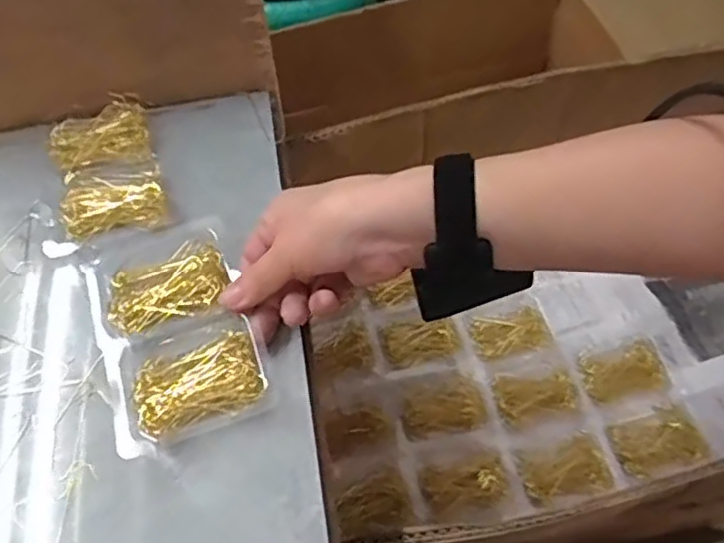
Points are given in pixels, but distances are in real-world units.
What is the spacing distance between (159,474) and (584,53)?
969mm

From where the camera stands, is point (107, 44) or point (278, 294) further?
point (107, 44)

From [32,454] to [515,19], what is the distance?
3.138 feet

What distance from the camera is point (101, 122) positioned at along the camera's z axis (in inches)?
19.36

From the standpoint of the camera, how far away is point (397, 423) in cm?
61.4

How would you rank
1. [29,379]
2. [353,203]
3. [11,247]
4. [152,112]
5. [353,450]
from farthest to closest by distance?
[353,450], [152,112], [11,247], [29,379], [353,203]

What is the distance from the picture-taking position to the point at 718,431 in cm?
58.8

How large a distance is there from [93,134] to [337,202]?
0.239 m

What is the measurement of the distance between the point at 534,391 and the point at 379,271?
11.88 inches

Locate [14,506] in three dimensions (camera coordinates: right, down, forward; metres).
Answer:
(-0.191, 0.129, 0.361)

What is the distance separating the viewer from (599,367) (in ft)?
2.023

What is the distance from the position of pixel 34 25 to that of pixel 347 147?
10.41 inches

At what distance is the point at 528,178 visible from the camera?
339 millimetres

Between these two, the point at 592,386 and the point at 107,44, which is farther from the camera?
the point at 592,386

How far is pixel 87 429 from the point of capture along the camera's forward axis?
1.238ft

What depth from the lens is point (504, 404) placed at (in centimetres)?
60.9

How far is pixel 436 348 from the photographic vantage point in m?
0.644

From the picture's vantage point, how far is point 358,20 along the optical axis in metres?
1.026

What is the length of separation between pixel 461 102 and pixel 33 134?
36.0 cm

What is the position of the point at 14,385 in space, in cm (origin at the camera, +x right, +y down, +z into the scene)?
(-21.0, 6.9, 39.6)

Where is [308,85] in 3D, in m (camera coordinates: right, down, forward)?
(-0.089, -0.307, 1.095)

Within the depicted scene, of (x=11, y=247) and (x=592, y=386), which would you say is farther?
(x=592, y=386)

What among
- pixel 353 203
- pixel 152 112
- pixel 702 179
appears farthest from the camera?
pixel 152 112
